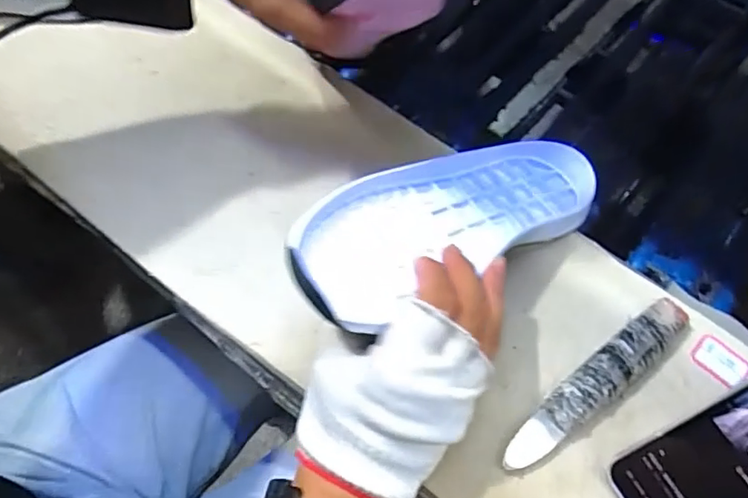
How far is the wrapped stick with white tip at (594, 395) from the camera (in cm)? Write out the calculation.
Opposite edges: (503, 469), (682, 309)
Actual size: about 16.0 cm
Size in the image = sqrt((682 - 503)^2 + (469 - 309)^2) = 240 px
Focal length: about 560 px
Depth = focal length * actual size / size in the image = 560 * 16.0 / 240 = 37.3 cm
